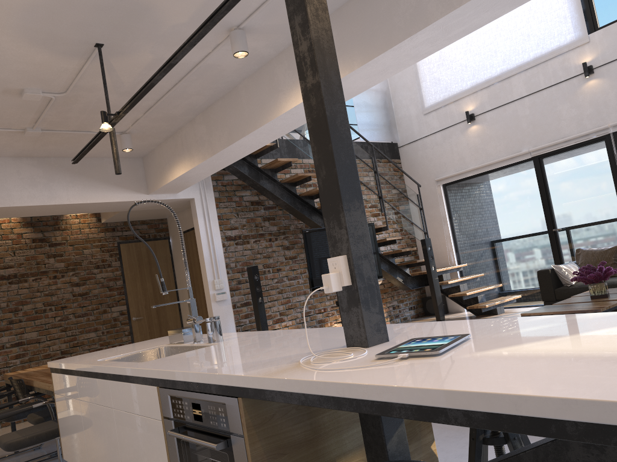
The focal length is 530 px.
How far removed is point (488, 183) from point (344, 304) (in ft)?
22.3

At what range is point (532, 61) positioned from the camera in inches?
281

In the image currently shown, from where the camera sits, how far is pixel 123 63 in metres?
3.77

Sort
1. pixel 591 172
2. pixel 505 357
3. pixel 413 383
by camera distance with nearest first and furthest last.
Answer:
pixel 413 383, pixel 505 357, pixel 591 172

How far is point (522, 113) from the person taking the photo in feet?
24.1

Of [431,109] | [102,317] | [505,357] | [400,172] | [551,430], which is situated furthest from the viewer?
[400,172]

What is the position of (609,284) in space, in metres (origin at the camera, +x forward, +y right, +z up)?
(5.51, 3.11, -0.47)

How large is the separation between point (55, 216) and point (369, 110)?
4.98 m

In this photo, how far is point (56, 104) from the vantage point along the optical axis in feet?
14.0

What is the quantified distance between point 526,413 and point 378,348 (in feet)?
2.48

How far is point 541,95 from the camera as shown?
23.3 feet

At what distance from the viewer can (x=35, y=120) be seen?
454cm

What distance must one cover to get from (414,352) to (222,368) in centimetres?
70

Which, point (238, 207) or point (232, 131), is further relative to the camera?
point (238, 207)

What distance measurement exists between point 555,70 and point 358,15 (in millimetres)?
4638

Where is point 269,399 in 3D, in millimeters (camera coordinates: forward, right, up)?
(1461, -106, -438)

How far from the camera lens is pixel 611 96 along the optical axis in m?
6.45

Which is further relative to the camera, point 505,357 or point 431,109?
point 431,109

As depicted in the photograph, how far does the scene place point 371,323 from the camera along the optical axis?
5.49 ft

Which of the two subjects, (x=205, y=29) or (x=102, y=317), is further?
(x=102, y=317)

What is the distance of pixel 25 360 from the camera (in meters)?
6.72

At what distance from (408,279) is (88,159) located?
15.5 feet

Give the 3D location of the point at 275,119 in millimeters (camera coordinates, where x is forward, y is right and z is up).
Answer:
(4200, -258, 943)
